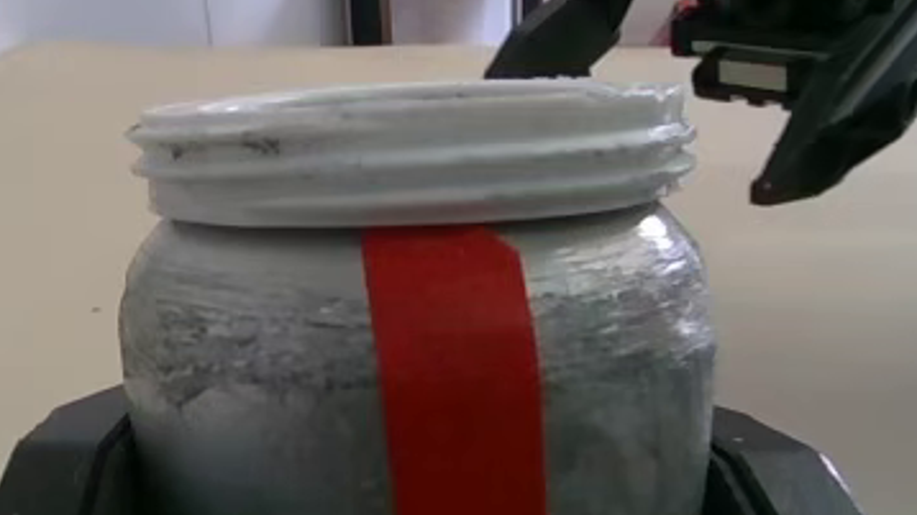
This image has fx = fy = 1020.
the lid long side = 41 mm
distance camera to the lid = 68 mm
